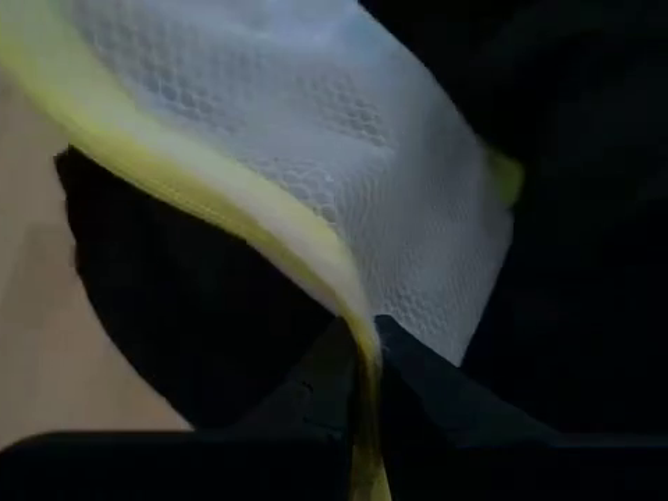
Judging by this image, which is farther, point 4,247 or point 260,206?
point 4,247

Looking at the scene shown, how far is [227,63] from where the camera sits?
13.3 centimetres

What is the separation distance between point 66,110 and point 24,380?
219mm

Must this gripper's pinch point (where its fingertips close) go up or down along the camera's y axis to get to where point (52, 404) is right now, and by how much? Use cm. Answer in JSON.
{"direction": "down", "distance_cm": 6.7}

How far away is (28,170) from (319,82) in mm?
246

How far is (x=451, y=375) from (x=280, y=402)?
0.028 m

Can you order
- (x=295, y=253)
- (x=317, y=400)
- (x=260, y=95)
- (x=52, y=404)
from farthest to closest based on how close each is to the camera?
(x=52, y=404) → (x=260, y=95) → (x=295, y=253) → (x=317, y=400)

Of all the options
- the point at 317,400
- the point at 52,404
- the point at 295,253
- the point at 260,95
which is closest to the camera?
the point at 317,400

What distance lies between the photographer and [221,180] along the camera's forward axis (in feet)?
0.317

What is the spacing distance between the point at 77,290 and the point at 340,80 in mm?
209

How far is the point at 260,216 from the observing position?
0.094m

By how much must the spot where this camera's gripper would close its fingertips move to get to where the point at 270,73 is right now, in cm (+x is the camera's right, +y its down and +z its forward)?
(-2.6, -7.5, 3.3)

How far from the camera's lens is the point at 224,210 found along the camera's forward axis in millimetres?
96

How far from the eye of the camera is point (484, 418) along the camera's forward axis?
0.059 m

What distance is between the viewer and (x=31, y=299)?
0.868 feet

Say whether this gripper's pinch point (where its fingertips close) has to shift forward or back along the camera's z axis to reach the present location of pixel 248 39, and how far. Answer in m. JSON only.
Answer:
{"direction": "forward", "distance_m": 0.031}

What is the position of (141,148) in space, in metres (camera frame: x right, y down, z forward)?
(-0.043, -0.023, 0.098)

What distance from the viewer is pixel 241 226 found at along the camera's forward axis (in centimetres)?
9.6

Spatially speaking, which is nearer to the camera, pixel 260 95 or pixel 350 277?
pixel 350 277

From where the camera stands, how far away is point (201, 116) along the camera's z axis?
122 mm

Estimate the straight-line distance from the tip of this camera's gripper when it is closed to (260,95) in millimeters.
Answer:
78

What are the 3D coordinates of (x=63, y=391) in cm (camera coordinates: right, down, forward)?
(-15.3, 8.0, 24.6)

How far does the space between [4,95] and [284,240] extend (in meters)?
0.336

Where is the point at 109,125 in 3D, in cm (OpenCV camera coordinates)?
(-5.1, -2.8, 9.9)

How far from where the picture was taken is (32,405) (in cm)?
24.4

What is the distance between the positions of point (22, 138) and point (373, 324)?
0.320 metres
